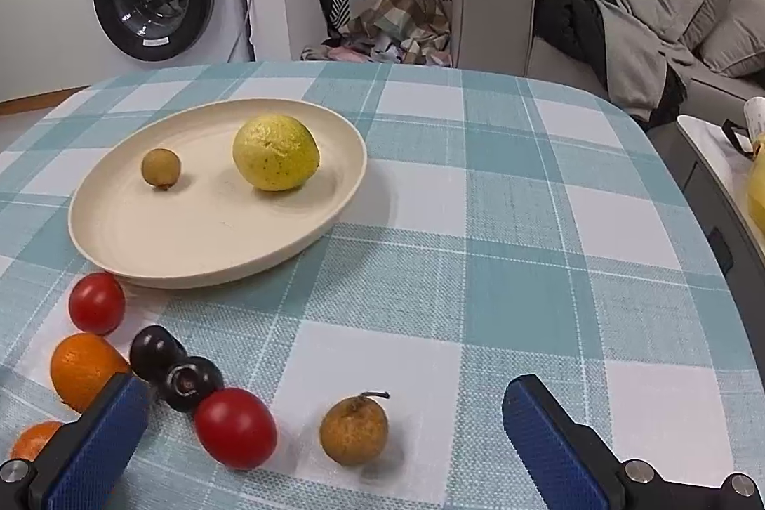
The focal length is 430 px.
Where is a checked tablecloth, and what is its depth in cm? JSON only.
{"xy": [482, 225], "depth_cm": 24.9}
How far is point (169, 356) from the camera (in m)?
0.174
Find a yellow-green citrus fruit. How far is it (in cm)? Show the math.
Position in the image: (276, 153)
Edges: (246, 121), (304, 184)
Span in pixels = sqrt((304 - 246)^2 + (184 - 121)^2) = 86 px
Actual span ≈ 5.5 cm
Distance from the camera = focal length * actual span / span in pixels = 430 * 5.5 / 86 = 27.5 cm
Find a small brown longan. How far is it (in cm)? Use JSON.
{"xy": [161, 167], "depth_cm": 27.9}
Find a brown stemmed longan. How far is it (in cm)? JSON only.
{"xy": [354, 428], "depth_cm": 14.2}
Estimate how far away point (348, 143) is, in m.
0.291
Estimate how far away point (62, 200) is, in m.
0.302
